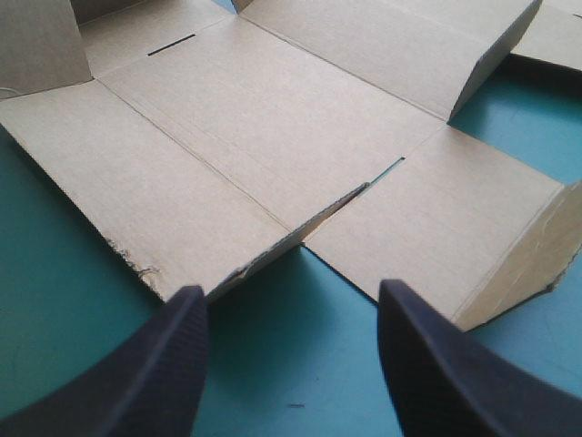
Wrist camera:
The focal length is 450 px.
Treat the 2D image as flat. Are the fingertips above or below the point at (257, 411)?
above
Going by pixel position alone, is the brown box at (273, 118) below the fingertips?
no
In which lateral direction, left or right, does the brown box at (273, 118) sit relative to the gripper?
left
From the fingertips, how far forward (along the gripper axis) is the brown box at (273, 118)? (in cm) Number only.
28.8
